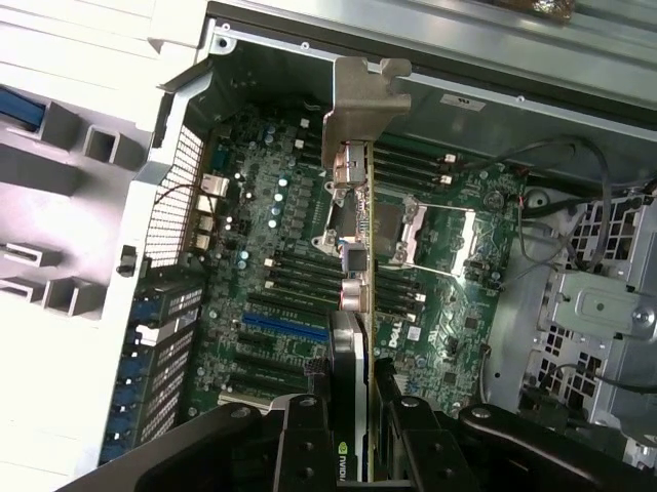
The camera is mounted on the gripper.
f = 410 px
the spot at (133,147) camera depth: 0.40 metres
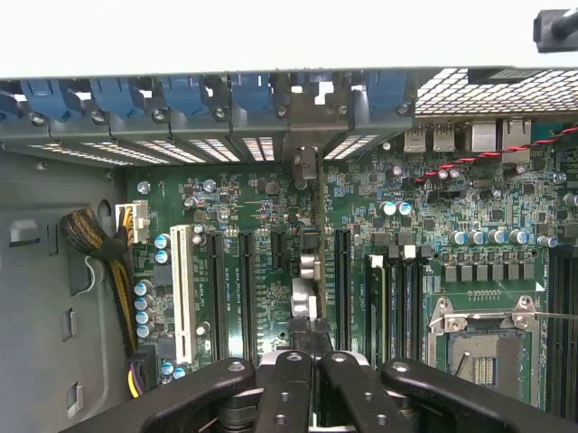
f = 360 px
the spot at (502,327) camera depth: 0.23 metres
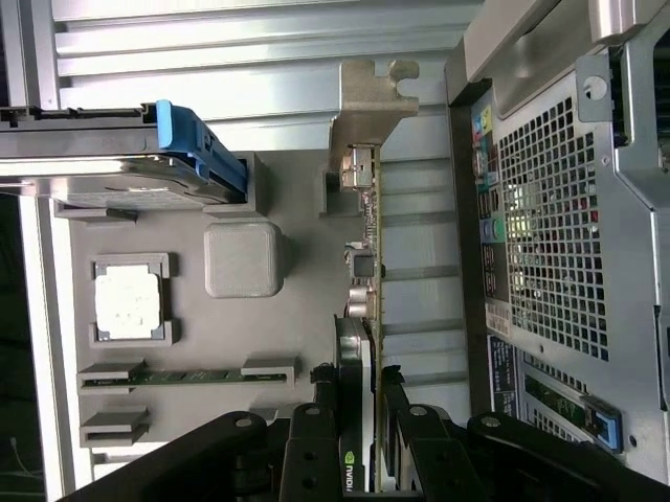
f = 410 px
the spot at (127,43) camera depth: 0.30 metres
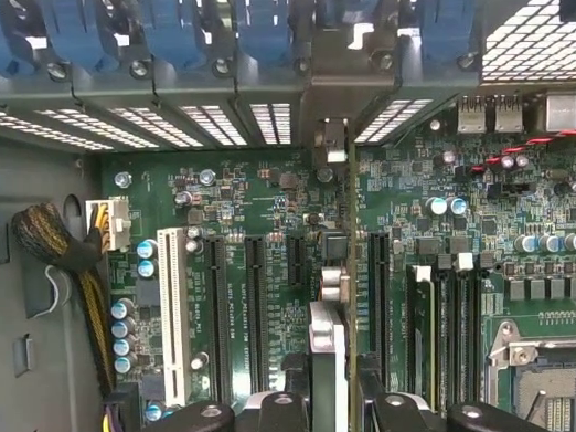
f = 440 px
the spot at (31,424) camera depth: 0.16 metres
